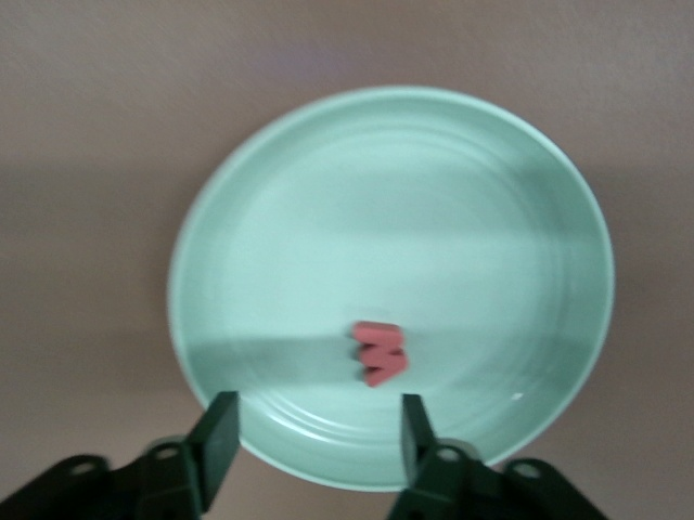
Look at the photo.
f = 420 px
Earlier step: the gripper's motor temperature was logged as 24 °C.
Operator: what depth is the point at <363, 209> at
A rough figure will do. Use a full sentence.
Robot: From where the picture was taken, the point at <363, 209> is about 191 millimetres away.
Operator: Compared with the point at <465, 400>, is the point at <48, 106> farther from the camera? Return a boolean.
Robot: False
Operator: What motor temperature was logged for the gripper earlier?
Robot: The gripper's motor temperature was logged as 24 °C.
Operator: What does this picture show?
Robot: It shows a small pinkish-red zigzag-shaped piece on a pale green plate, with a black gripper's fingers at the bottom of the view.
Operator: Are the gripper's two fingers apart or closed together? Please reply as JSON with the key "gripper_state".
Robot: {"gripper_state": "apart"}
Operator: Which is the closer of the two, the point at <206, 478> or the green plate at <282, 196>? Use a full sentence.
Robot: Of the green plate at <282, 196> and the point at <206, 478>, the one nearer the lens is the point at <206, 478>.
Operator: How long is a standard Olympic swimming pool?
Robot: A standard Olympic swimming pool is 50 metres long.
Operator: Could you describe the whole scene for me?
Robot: A pale green round plate sits on a plain brownish surface, with a small pinkish-red zigzag-shaped piece resting on it. Two black gripper fingers reach in from the bottom edge, and soft bands of shadow cross the plate and the surface.
